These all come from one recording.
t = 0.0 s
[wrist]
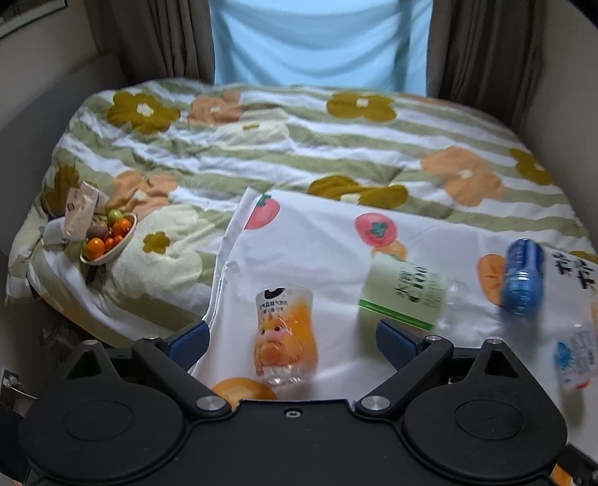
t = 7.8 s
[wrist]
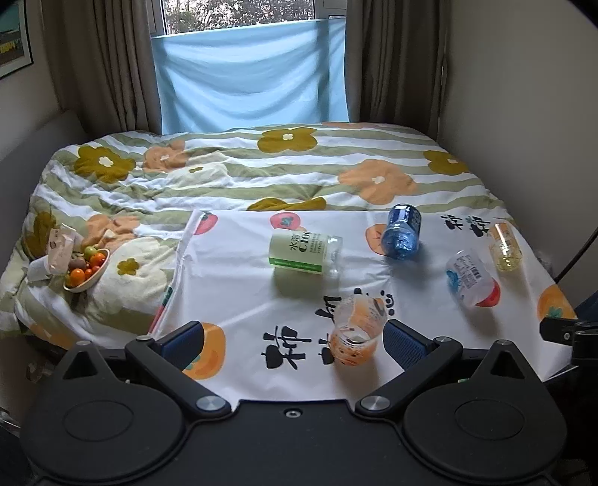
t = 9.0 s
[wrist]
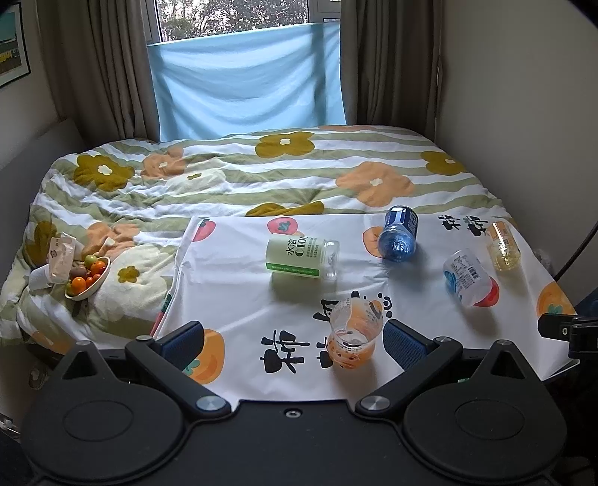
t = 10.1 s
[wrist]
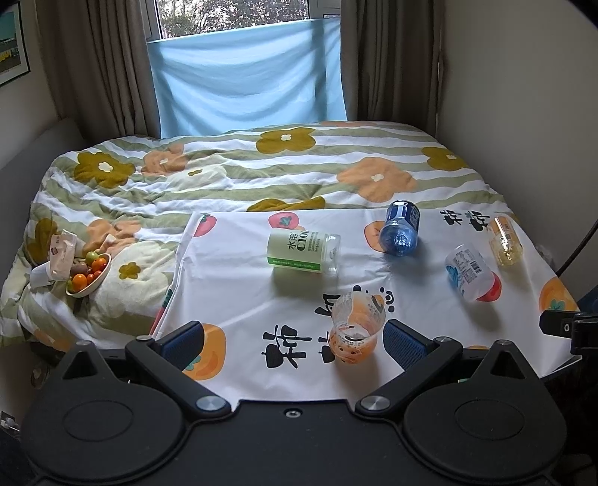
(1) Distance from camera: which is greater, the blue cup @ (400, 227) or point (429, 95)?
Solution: point (429, 95)
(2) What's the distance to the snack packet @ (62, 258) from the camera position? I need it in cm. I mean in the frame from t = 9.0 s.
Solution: 67.1 centimetres
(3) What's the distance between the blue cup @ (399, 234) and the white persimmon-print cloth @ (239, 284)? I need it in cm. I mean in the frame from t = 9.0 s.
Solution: 27.2 centimetres
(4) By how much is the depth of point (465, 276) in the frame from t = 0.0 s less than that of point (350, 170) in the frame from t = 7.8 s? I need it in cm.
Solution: 68.8 centimetres
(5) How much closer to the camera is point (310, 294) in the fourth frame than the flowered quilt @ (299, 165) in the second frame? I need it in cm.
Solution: 61.6 centimetres
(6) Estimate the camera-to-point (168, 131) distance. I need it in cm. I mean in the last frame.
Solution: 151.6 centimetres
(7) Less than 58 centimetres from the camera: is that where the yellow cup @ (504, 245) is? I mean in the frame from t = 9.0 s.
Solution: yes
